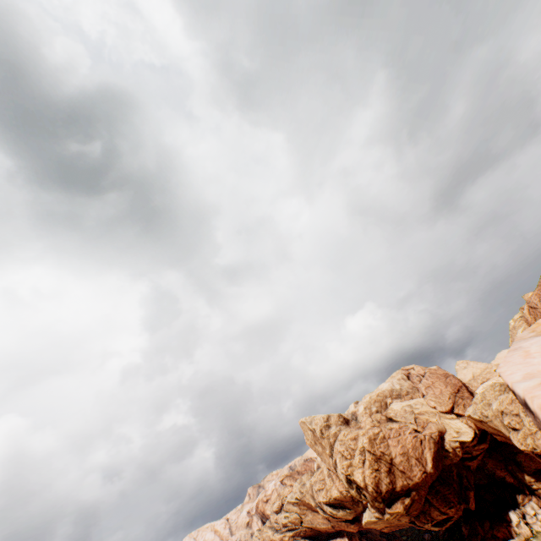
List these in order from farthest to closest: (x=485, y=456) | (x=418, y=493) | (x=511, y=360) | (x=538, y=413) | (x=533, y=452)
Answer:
(x=485, y=456) → (x=418, y=493) → (x=533, y=452) → (x=511, y=360) → (x=538, y=413)

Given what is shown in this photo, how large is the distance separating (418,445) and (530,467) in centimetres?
3086

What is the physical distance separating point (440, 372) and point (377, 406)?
20267 mm

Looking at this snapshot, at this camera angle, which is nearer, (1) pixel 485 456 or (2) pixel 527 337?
(2) pixel 527 337

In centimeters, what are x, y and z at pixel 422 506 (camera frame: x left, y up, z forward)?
(-3497, -5445, 6234)

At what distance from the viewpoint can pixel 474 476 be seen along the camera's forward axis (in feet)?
236

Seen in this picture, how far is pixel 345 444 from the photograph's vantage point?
66562 millimetres

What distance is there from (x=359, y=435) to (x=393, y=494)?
12.1 metres

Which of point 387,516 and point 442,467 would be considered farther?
point 442,467

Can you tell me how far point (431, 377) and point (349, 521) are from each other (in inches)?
1876

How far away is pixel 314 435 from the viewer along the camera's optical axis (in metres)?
76.6

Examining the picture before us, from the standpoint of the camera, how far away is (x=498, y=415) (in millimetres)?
53500

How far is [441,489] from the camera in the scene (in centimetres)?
6222

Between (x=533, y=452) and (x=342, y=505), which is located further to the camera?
(x=342, y=505)

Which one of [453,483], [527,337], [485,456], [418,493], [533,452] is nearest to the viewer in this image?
[527,337]

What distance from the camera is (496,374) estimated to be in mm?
79062

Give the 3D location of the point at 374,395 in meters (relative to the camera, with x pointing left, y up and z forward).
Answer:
(-30.71, -36.67, 79.56)

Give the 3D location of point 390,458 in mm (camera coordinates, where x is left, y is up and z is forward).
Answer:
(-26476, -41632, 59875)

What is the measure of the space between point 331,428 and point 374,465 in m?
14.2

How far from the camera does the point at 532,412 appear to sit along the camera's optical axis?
5.05m

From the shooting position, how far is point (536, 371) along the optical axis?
571 cm

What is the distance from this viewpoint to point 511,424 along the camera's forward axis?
47.8 metres

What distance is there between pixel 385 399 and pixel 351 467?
2240 cm
